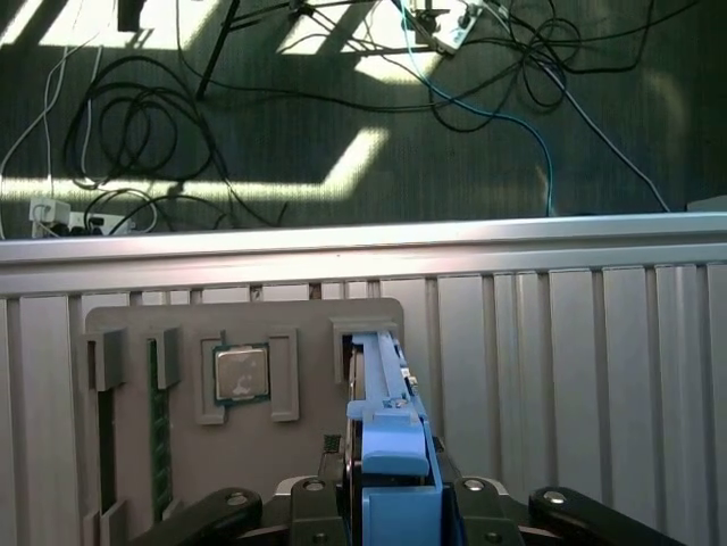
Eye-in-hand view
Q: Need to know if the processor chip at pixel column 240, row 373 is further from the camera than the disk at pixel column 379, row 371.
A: yes
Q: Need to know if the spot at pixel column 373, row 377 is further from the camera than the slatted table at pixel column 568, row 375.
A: no
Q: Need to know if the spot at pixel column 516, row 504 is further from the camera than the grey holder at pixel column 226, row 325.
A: no
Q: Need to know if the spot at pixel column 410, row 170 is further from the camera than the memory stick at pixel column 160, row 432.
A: yes
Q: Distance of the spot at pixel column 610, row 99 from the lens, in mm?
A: Its depth is about 1190 mm.
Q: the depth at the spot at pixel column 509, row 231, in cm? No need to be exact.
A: It's about 31 cm away.
